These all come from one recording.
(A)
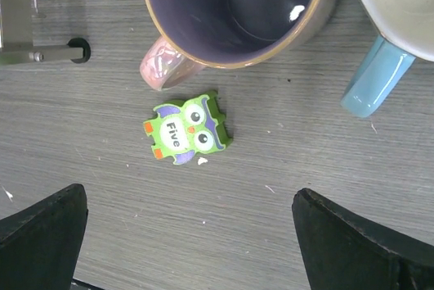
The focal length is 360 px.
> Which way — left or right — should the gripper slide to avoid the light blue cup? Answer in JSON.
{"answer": "left"}
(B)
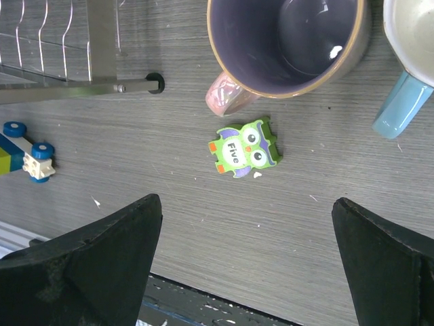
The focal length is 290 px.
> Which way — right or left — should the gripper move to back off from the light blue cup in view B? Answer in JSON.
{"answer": "left"}
